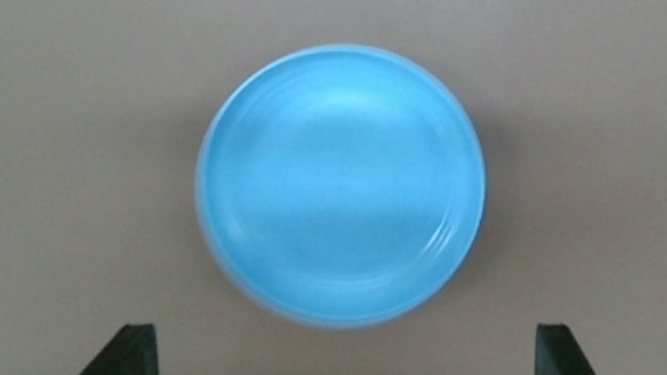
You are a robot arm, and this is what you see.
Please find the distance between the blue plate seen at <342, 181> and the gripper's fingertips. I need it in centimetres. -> 29.9 centimeters
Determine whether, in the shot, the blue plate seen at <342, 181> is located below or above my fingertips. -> above
